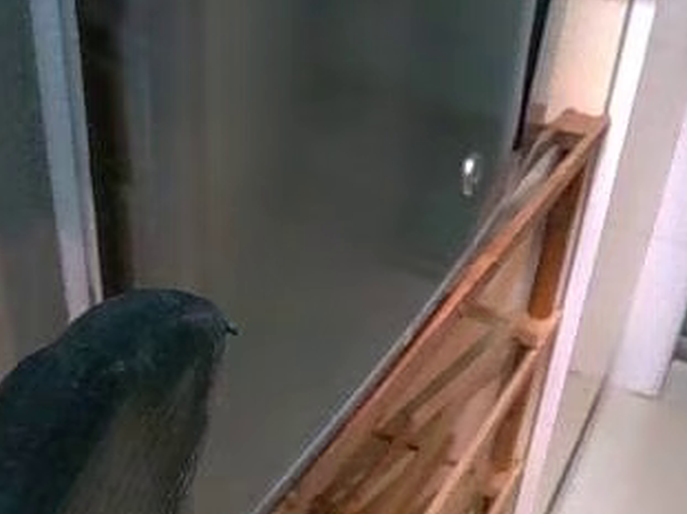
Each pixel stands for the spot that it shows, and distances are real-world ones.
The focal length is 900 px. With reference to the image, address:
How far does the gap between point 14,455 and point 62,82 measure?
168mm

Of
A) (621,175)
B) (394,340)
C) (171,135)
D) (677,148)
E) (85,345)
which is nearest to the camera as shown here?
(85,345)

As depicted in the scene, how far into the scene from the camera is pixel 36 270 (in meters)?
0.257

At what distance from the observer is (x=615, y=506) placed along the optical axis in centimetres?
109.1

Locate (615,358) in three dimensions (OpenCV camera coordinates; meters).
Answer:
(0.376, 0.141, 1.208)

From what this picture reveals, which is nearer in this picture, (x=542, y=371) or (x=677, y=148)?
(x=542, y=371)

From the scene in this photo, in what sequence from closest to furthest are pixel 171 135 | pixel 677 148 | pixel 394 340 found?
pixel 171 135, pixel 394 340, pixel 677 148

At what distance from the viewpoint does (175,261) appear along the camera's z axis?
0.238 meters

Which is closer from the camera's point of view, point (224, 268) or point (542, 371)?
point (224, 268)

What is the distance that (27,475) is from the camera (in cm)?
6.5

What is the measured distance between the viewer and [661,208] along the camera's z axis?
3.715ft

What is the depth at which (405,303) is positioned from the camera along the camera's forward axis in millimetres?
427

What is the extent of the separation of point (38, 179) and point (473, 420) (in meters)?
0.585

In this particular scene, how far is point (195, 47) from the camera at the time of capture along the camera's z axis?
0.708 feet

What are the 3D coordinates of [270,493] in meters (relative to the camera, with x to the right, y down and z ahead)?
(-0.026, 0.086, 0.332)

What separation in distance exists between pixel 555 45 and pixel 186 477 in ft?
2.036

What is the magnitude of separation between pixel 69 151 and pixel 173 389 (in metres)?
0.158

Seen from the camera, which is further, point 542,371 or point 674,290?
point 674,290

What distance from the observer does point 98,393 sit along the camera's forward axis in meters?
0.074

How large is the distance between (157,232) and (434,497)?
0.486 meters

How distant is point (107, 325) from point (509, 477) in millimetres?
791

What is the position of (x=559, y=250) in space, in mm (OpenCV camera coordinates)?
(178, -5, 721)

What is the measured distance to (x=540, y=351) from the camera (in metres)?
0.755
